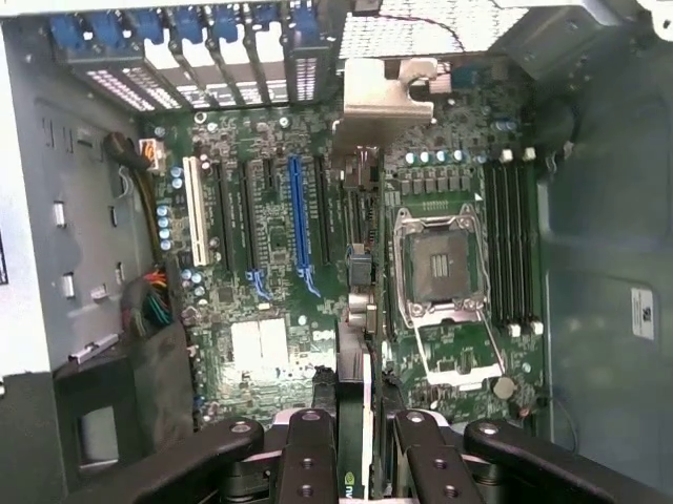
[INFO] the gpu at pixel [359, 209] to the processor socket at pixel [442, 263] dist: 8.5 centimeters
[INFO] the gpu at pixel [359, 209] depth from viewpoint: 34.5 centimeters
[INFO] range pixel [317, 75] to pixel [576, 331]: 27.4 centimeters
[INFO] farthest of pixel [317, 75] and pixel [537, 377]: Pixel [537, 377]
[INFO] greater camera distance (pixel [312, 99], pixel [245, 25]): Pixel [312, 99]
